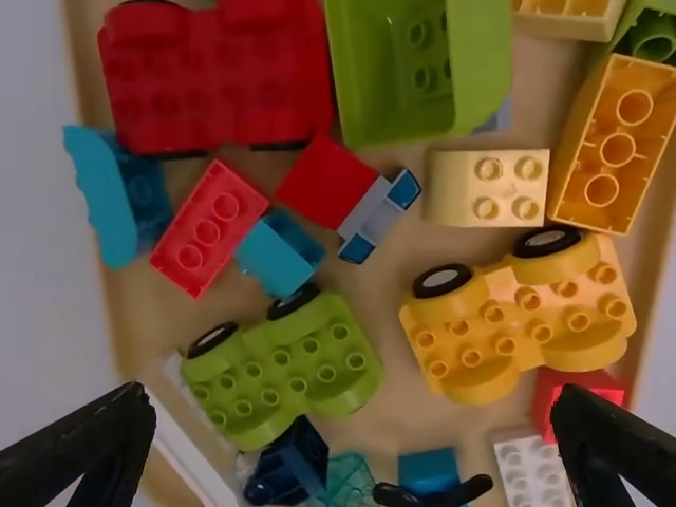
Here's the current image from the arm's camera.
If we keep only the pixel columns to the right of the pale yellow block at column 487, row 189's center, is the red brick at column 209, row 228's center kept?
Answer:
no
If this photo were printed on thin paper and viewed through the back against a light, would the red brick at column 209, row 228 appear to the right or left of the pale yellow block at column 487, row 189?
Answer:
right
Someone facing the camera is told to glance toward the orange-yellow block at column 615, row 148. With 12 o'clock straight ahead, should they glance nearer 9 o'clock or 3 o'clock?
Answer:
9 o'clock
